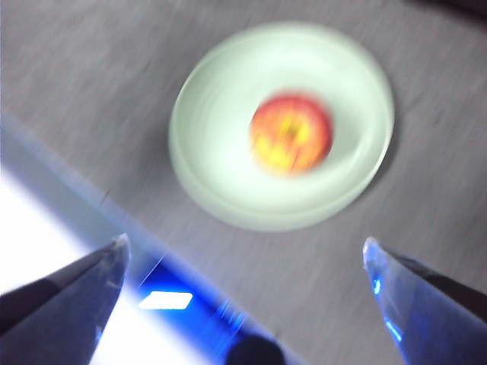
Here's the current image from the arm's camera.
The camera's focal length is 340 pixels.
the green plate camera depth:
34 centimeters
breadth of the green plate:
20 centimeters
